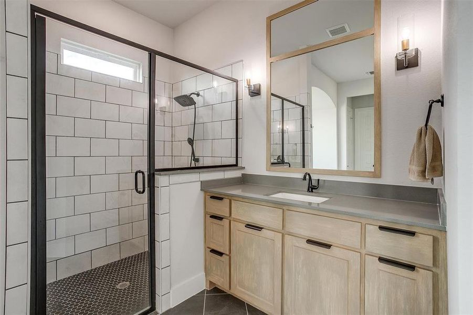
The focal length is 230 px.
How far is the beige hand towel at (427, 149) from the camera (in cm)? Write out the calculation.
Edge pixels: (424, 125), (424, 181)
True span ~ 29.4 cm
Apparent span = 181 - 125 = 56 px
Distance from the camera = focal length * true span / apparent span = 230 * 29.4 / 56 = 120.8 cm
